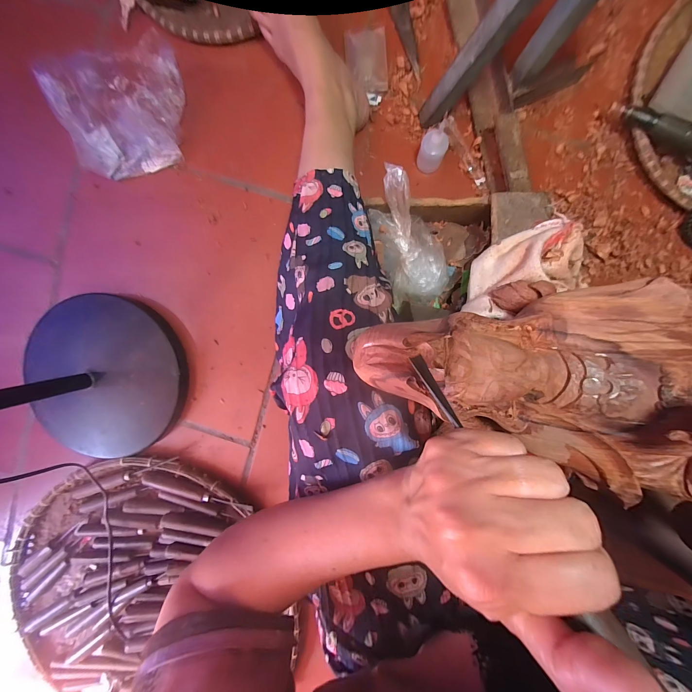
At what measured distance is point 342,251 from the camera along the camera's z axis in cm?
28.0

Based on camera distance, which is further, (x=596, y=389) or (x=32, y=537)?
(x=32, y=537)

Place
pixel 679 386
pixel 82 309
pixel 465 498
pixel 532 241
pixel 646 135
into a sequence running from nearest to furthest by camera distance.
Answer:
pixel 465 498, pixel 679 386, pixel 532 241, pixel 646 135, pixel 82 309

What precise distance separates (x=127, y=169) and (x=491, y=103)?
0.555m

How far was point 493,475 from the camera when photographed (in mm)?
131

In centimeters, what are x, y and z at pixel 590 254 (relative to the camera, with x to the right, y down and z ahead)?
(35.8, -13.3, 44.0)

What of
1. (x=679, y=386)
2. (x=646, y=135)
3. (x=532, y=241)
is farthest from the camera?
(x=646, y=135)

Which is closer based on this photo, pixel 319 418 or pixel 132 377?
pixel 319 418

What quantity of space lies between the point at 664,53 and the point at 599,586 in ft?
2.149

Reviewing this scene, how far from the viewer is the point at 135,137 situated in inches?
17.79

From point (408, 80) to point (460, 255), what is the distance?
0.272 metres

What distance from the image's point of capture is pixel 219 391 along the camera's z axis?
508mm

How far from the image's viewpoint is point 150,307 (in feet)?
1.604

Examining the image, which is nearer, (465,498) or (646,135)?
(465,498)

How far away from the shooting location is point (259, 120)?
459mm

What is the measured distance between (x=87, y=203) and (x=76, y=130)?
0.333 ft

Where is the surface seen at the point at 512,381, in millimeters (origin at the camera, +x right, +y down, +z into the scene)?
(112, 24, 201)

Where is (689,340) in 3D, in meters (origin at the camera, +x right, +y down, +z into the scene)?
(0.231, -0.004, 0.202)

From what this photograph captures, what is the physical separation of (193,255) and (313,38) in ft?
1.074

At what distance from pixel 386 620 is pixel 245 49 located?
730 mm

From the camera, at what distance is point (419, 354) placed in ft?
0.608

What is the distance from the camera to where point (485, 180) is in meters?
0.436

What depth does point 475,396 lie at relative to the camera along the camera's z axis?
20.2 centimetres
